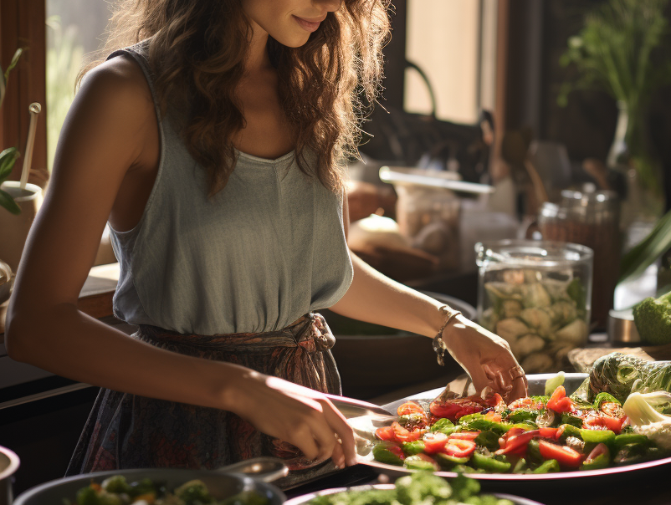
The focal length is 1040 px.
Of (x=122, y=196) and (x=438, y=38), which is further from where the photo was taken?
(x=438, y=38)

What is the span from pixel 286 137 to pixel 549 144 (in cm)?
202

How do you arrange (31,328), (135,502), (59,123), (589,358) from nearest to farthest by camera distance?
(135,502)
(31,328)
(589,358)
(59,123)

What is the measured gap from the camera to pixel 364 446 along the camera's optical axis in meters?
1.40

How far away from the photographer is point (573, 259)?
6.95ft

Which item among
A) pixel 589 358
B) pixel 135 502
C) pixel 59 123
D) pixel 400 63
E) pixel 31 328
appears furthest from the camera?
pixel 400 63

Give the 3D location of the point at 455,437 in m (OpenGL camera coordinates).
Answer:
(0.16, -0.25, -1.39)

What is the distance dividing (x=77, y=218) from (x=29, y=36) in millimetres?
1357

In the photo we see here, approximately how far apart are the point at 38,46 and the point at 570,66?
89.4 inches

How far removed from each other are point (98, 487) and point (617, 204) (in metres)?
1.64

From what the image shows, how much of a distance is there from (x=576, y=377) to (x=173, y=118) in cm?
78

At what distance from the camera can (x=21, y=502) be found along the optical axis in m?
1.03

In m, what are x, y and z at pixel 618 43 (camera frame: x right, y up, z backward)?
(1.01, 0.74, -3.68)

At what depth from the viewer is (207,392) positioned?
1222mm

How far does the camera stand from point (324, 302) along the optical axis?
62.0 inches

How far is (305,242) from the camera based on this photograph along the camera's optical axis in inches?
60.5

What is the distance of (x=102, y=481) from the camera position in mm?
1089

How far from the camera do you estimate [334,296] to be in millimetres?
1583

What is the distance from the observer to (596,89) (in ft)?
13.4

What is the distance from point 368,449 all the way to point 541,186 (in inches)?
61.4

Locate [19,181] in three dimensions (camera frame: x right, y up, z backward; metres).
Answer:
(-0.73, 0.17, -2.44)

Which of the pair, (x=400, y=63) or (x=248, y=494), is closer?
(x=248, y=494)

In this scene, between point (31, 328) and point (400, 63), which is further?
point (400, 63)
